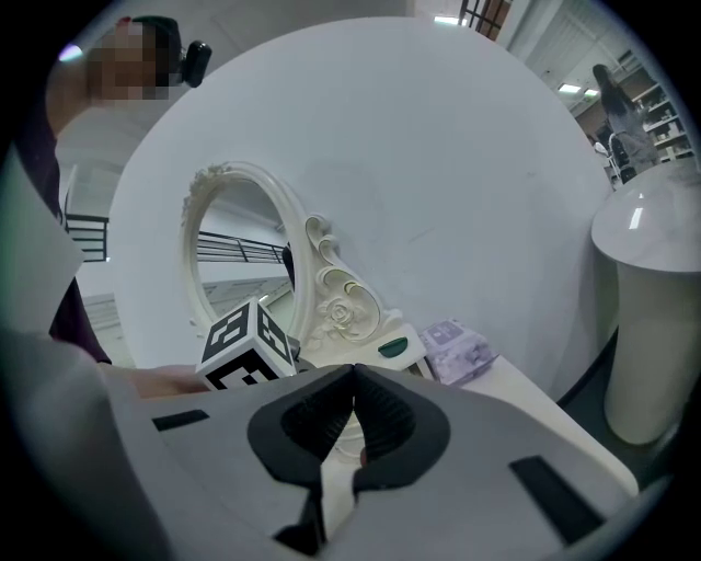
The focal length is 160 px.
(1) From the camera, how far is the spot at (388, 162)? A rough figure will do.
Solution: 37 cm.
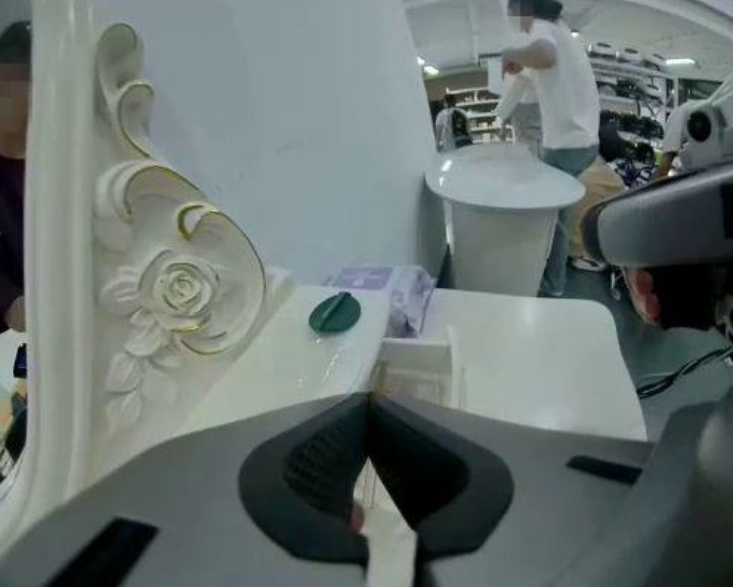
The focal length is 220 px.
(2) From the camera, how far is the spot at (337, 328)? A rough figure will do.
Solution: 21 cm.
